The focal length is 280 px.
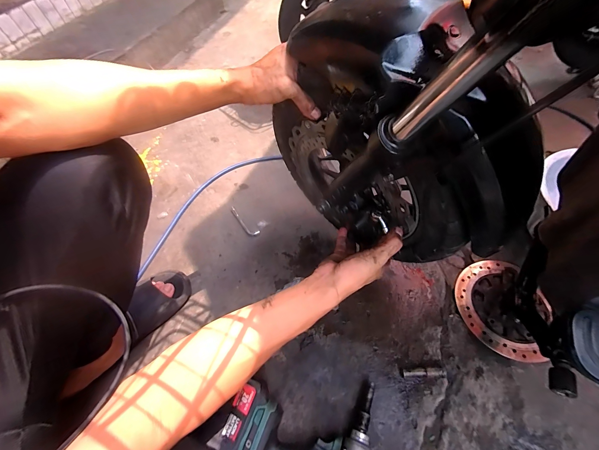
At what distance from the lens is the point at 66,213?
0.982 feet

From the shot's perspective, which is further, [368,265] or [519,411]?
[519,411]

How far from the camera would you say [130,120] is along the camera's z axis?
311 mm

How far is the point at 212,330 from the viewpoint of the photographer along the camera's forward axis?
34.3cm

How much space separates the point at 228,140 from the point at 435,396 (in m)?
0.89

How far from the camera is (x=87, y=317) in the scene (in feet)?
1.07

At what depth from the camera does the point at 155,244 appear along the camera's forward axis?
0.70 meters

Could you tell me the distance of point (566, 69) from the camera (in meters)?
1.01

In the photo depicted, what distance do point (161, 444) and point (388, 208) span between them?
15.61 inches

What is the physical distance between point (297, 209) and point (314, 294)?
397 millimetres

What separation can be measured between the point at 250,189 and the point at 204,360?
55.1cm

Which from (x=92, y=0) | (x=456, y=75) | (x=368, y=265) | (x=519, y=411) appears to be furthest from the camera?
(x=92, y=0)

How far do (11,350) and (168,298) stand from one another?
294 millimetres

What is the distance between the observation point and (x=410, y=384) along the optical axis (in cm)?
51.6

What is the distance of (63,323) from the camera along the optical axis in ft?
1.05

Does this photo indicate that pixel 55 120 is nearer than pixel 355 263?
Yes

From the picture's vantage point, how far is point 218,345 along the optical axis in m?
0.33

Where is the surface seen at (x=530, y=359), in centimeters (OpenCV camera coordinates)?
(44.2, 25.6, 52.7)

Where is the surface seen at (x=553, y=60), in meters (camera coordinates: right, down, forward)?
(0.962, -0.625, 1.046)

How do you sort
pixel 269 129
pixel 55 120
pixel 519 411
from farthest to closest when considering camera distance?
pixel 269 129, pixel 519 411, pixel 55 120

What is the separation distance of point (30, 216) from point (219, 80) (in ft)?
0.85

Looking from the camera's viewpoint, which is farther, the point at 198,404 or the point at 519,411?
the point at 519,411

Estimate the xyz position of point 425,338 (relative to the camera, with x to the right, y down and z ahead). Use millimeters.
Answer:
(256, 229, 559)
